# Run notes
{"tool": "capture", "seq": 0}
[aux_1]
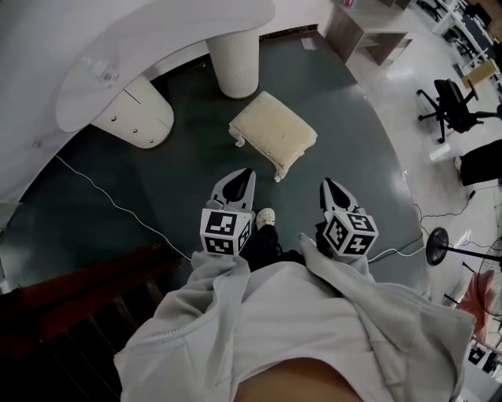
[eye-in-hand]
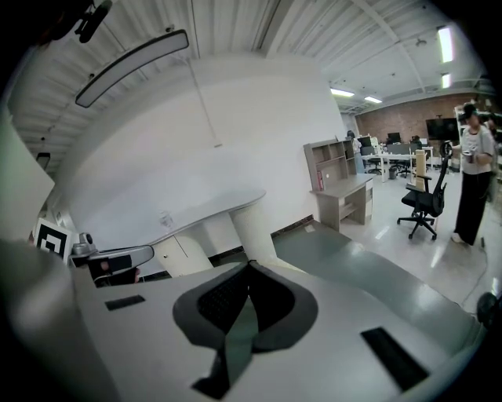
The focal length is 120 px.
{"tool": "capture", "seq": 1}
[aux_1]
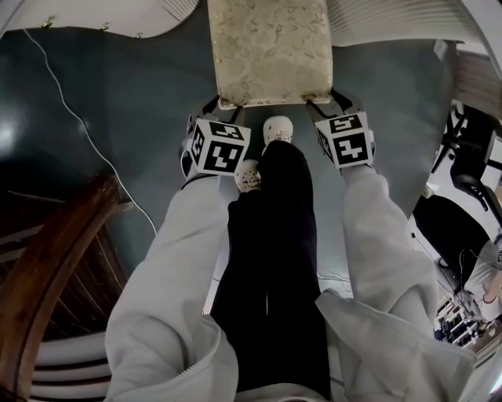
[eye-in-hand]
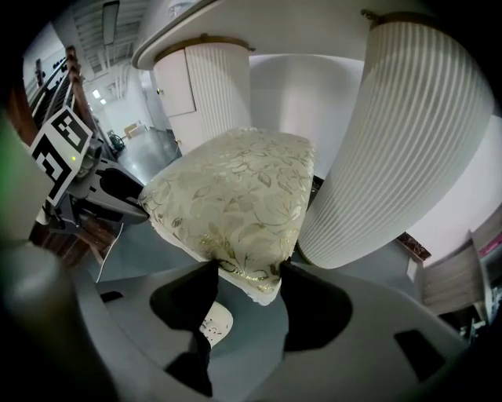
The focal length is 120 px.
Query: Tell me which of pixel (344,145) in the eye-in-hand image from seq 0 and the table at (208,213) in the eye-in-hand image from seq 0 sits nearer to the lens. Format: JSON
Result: {"value": "table at (208,213) in the eye-in-hand image from seq 0"}
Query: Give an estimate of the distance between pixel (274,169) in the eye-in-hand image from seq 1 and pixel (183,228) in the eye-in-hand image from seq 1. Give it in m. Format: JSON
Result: {"value_m": 0.12}
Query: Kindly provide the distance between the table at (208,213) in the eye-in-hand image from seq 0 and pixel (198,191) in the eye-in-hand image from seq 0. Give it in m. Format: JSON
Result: {"value_m": 0.45}
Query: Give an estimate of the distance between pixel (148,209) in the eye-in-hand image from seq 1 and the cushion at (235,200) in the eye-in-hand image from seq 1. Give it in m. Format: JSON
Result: {"value_m": 0.13}
